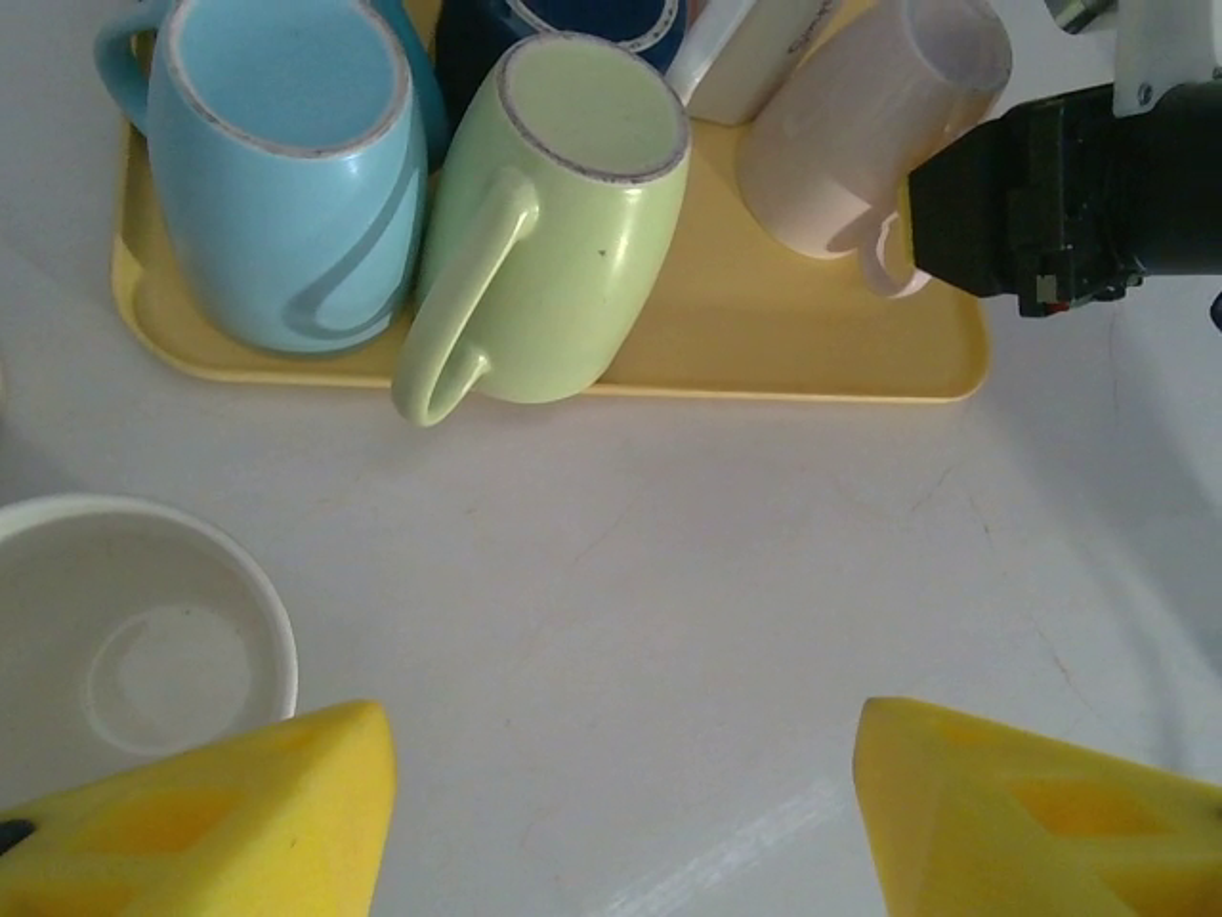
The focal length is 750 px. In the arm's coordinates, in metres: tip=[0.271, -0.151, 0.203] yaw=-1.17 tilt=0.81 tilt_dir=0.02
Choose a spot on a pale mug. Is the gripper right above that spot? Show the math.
Pale mug: pixel (862, 119)
Going straight down, the gripper lands at: (433, 701)
Error right in the picture ≈ 0.142 m
Error up in the picture ≈ 0.217 m
Picture right, in the arm's axes = (cos(yaw), sin(yaw)) = (cos(-1.17), sin(-1.17)) = (0.390, -0.921)
Picture up, in the arm's axes = (-sin(yaw), cos(yaw)) = (0.921, 0.390)
Move = error right * picture right + error up * picture up = 0.142 * (0.390, -0.921) + 0.217 * (0.921, 0.390) = (0.255, -0.046) m
Goal = tip + move = (0.271, -0.151) + (0.255, -0.046) = (0.526, -0.197) m
Distance to move = sqrt(0.255^2 + (-0.046)^2) = 0.259 m
Lined up (within 0.02 m)? 0.259 >= 0.02, so no
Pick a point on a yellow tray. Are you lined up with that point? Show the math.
Yellow tray: pixel (762, 348)
Going straight down, the gripper lands at: (433, 701)
Error right in the picture ≈ 0.138 m
Error up in the picture ≈ 0.151 m
Picture right, in the arm's axes = (cos(yaw), sin(yaw)) = (cos(-1.17), sin(-1.17)) = (0.390, -0.921)
Picture up, in the arm's axes = (-sin(yaw), cos(yaw)) = (0.921, 0.390)
Move = error right * picture right + error up * picture up = 0.138 * (0.390, -0.921) + 0.151 * (0.921, 0.390) = (0.193, -0.068) m
Goal = tip + move = (0.271, -0.151) + (0.193, -0.068) = (0.464, -0.219) m
Distance to move = sqrt(0.193^2 + (-0.068)^2) = 0.205 m
Lined up (within 0.02 m)? 0.205 >= 0.02, so no
